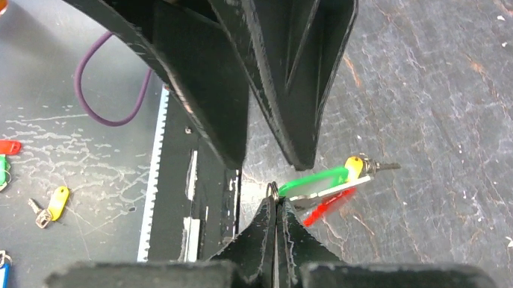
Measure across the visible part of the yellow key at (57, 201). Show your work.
Physical span ≈ 4.4 cm
Endpoints: (51, 217), (64, 186)
Span in the image = √((64 - 51)² + (217 - 186)²) = 34 px
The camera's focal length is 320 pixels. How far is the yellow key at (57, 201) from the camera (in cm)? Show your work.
Depth = focal length · physical span / span in the image = 320 · 4.4 / 34 = 41.4 cm
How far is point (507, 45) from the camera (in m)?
0.461
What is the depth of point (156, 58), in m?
0.151
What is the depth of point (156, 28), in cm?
14.8
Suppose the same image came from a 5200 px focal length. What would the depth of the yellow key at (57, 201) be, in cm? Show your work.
Depth = focal length · physical span / span in the image = 5200 · 4.4 / 34 = 672.9 cm
